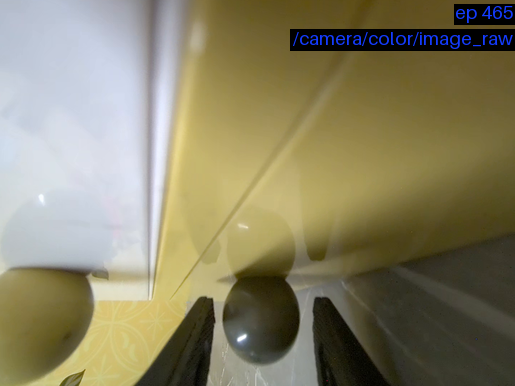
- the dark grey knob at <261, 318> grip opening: 2.8 cm
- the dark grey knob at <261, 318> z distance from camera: 8.3 cm
